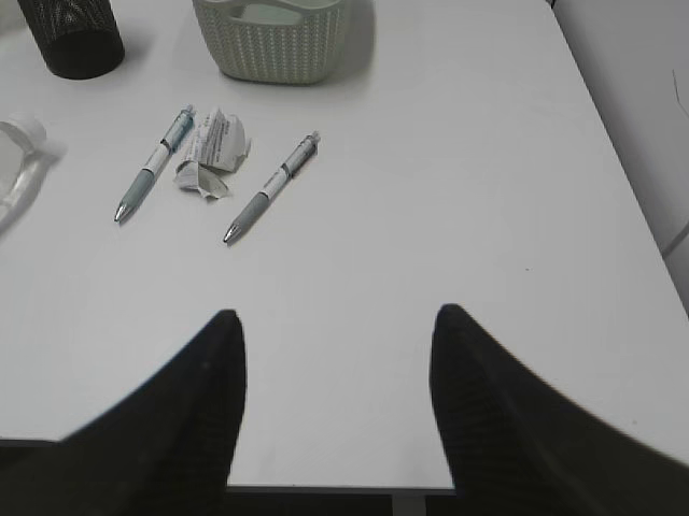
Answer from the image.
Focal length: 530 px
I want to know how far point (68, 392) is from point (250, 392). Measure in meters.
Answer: 0.12 meters.
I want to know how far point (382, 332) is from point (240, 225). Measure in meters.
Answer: 0.14 meters.
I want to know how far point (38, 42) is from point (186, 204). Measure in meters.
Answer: 0.24 meters.
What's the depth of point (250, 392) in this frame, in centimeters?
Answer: 35 centimeters.
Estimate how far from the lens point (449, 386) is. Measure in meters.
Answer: 0.11 meters.
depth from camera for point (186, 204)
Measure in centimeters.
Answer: 44 centimeters.
